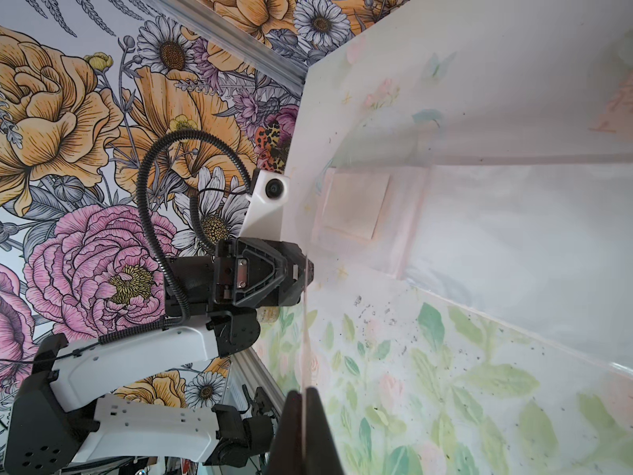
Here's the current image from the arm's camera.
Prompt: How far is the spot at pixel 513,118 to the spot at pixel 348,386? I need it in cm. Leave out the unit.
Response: 38.5

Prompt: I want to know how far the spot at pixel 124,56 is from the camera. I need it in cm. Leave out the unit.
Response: 54.5

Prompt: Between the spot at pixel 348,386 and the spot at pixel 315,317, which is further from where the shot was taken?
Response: spot at pixel 315,317

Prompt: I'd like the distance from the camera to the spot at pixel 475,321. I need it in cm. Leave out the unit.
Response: 29.0

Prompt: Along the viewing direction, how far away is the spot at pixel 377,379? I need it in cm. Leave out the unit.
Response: 37.2

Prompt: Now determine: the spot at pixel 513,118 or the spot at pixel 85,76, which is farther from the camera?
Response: spot at pixel 85,76

